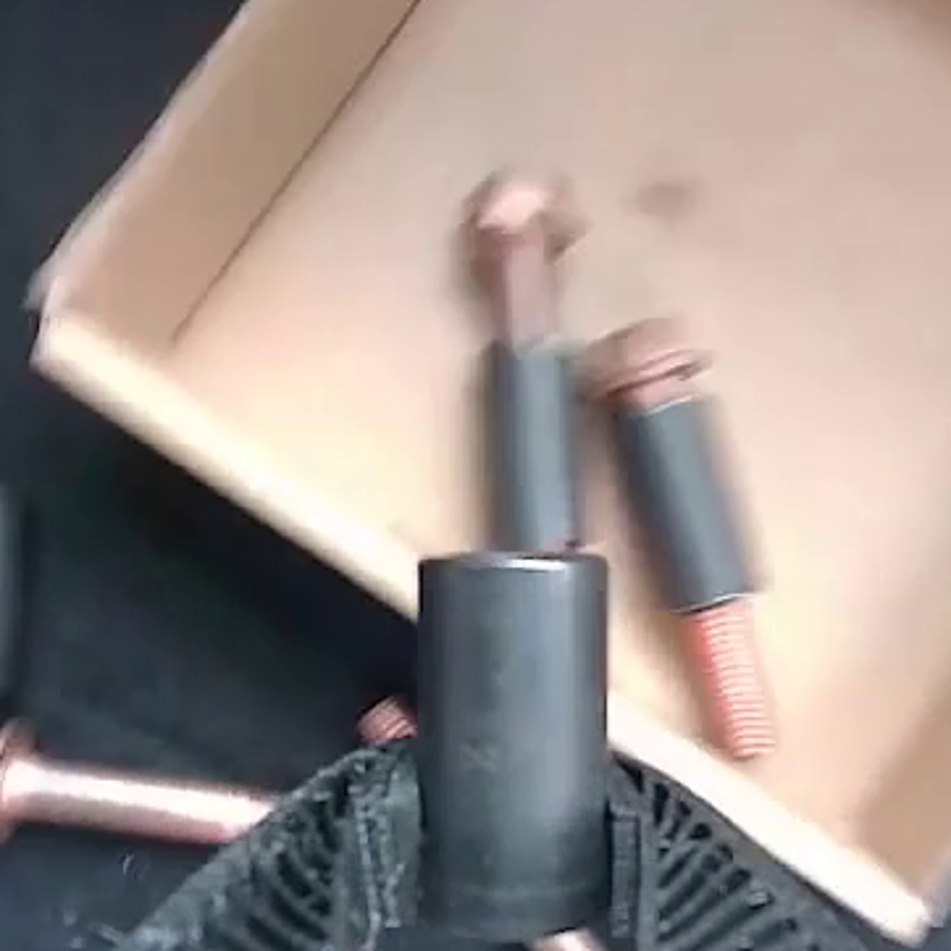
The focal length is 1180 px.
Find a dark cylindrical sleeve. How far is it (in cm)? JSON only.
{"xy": [510, 671], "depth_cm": 11.4}
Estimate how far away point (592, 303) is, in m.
0.21
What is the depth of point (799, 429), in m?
0.21
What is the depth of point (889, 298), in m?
0.21
